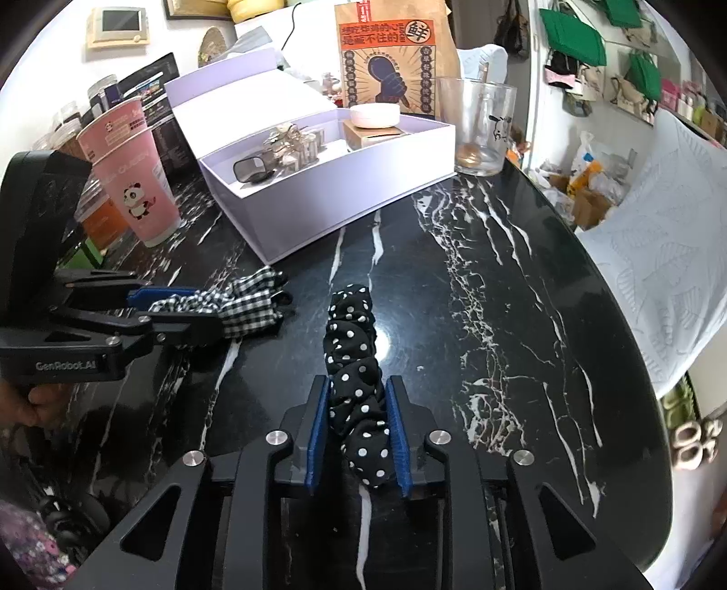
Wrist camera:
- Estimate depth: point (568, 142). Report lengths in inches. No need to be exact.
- 52 inches
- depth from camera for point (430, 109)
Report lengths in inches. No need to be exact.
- 11 inches
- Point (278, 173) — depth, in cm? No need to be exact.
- 31 centimetres
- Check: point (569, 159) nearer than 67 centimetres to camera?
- no
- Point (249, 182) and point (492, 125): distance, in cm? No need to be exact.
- 29 centimetres
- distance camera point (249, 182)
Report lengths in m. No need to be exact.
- 0.31 metres
